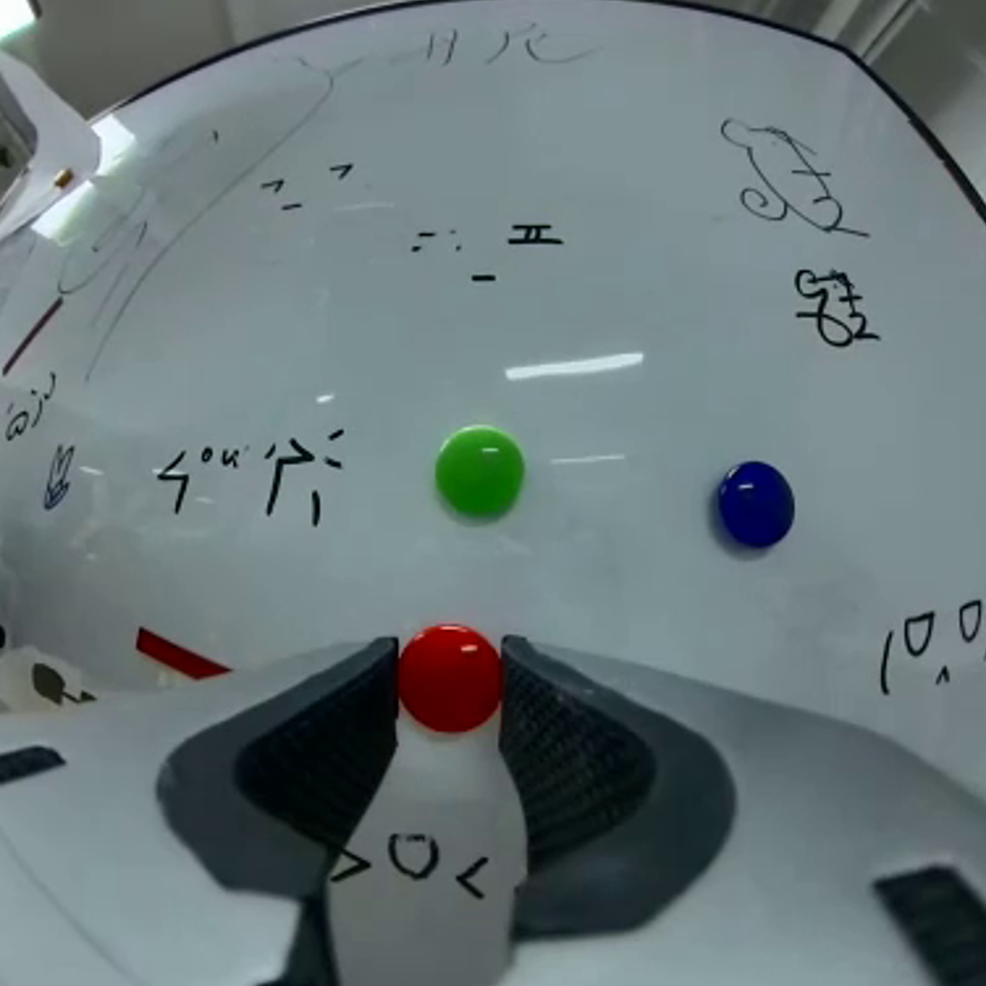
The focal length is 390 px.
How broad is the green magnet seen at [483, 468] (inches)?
1.1 in.
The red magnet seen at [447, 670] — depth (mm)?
104 mm.
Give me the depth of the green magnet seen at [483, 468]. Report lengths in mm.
129 mm.
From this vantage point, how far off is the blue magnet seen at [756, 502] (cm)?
11.2 cm.
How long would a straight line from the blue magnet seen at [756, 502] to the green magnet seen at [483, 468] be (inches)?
3.6 in.
